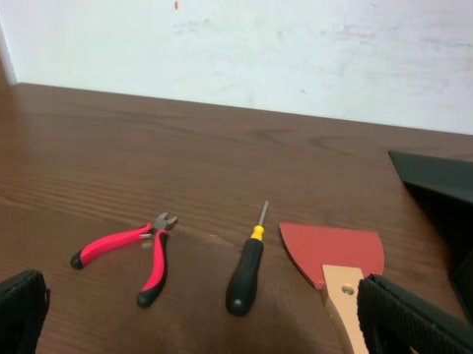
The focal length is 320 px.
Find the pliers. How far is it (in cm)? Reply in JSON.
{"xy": [110, 242], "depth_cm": 30.5}
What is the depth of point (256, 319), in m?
0.25
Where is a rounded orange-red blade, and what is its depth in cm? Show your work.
Position in the image: (318, 245)
Endpoints: (290, 254), (383, 263)
Size in the image = √((383 - 290)² + (263 - 254)²) = 93 px
True size ≈ 8.3 cm
Distance from the camera = focal length · true size / size in the image = 320 · 8.3 / 93 = 28.6 cm
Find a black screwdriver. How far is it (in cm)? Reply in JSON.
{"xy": [242, 285], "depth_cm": 26.3}
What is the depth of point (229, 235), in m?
0.33
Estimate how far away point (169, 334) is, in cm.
24.2
